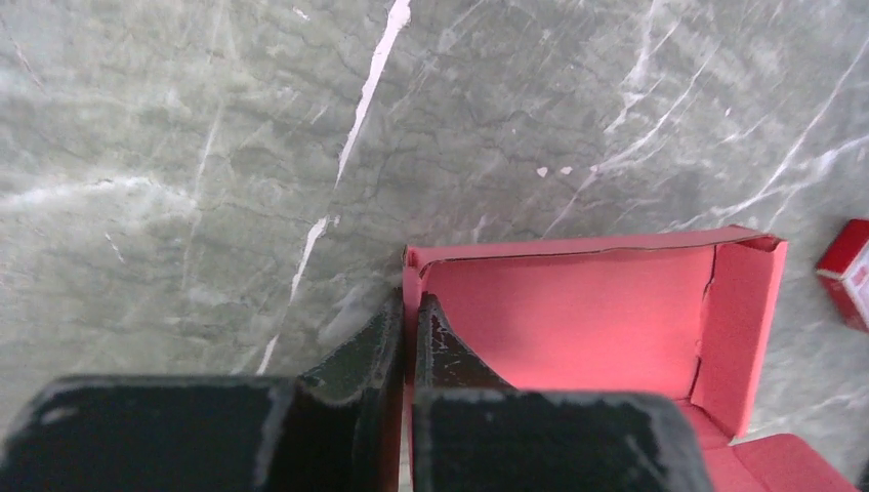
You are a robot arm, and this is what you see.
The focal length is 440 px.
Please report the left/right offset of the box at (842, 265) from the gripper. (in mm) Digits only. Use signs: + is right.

+230

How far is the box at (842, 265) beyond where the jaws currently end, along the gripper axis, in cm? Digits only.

6.6

